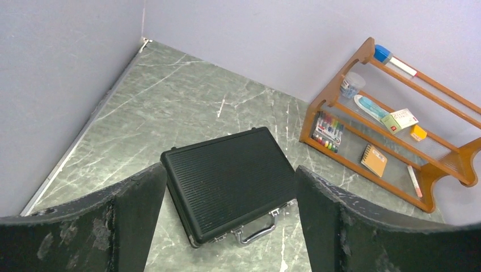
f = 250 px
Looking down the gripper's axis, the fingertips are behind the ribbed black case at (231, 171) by 8.3 inches.
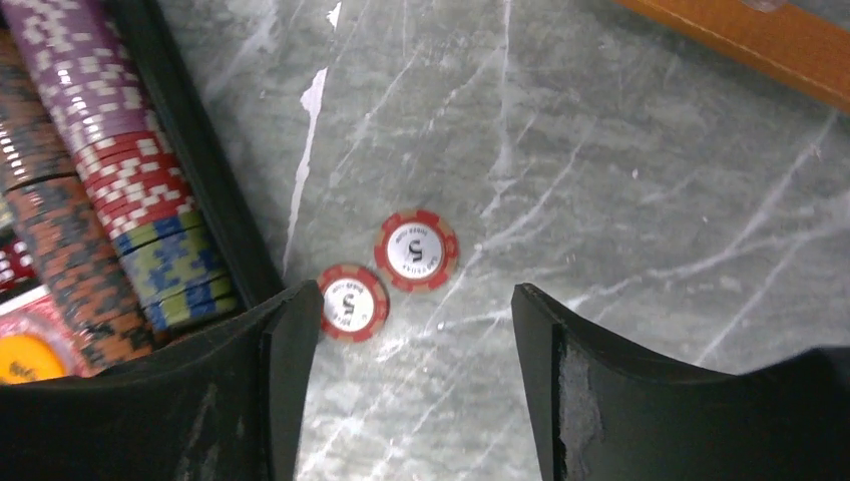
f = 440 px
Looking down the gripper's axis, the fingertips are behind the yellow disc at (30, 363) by 0.3 inches.
